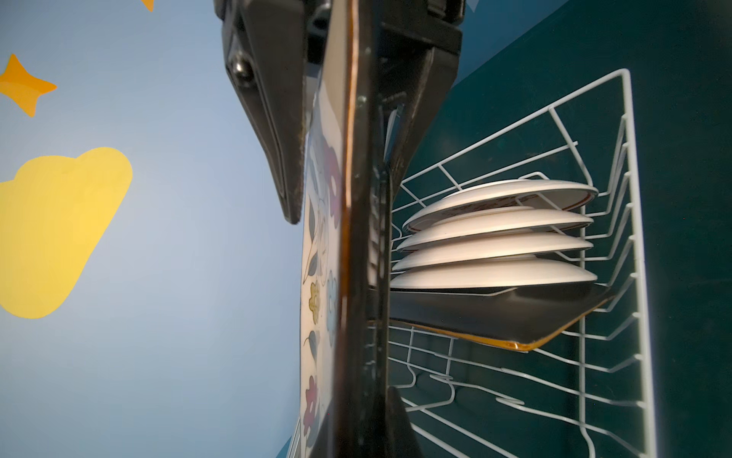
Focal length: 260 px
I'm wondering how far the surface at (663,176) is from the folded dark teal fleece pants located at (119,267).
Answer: I don't see the folded dark teal fleece pants anywhere in the frame.
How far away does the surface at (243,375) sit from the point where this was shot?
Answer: I'd estimate 19.4 inches.
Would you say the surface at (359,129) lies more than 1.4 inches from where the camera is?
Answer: Yes
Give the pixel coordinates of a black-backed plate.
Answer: (495,317)
